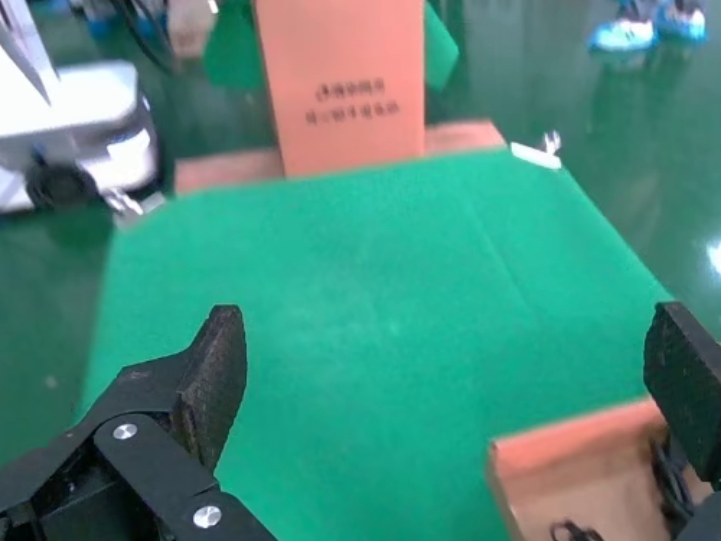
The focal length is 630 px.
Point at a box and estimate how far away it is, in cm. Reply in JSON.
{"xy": [339, 3], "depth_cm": 146.4}
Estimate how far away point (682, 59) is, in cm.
274.8
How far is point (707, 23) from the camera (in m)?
3.066
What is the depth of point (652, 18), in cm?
291.4
